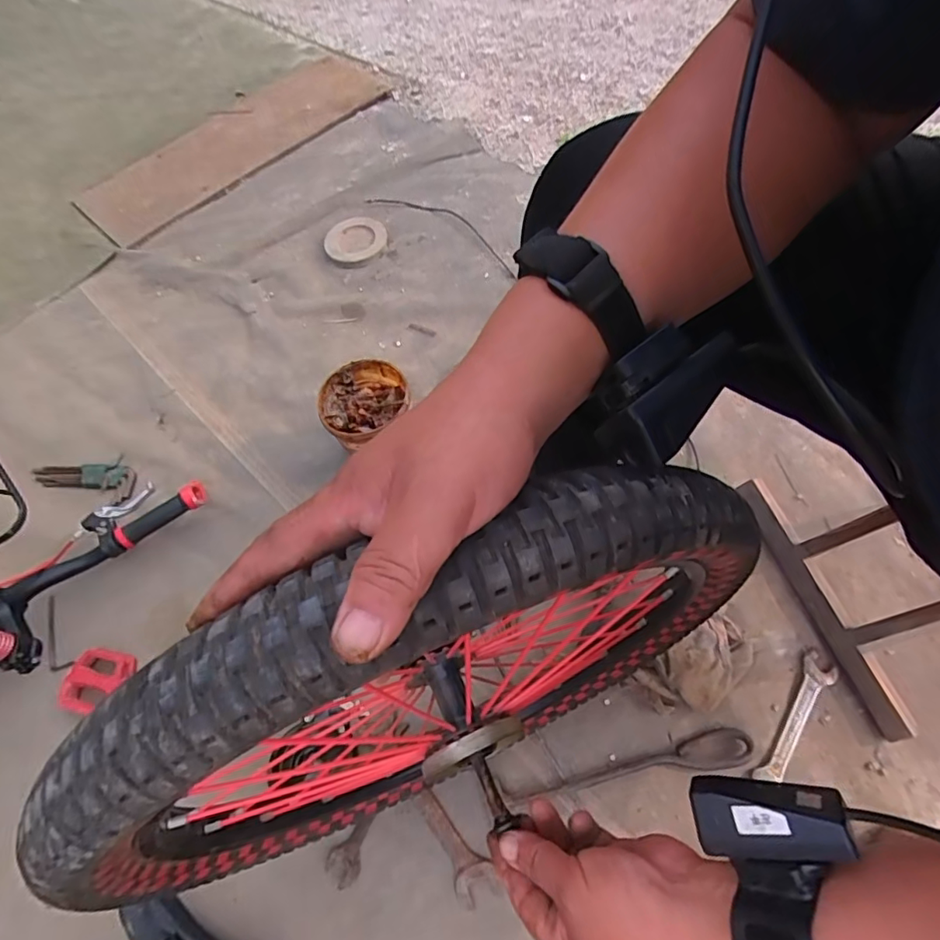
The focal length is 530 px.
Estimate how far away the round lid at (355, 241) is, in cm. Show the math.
Edge pixels: (323, 241), (387, 241)
Real size ≈ 12.7 cm
Size in the image = 387 − 323 = 64 px
Distance = focal length × real size / size in the image = 530 × 12.7 / 64 = 105.2 cm
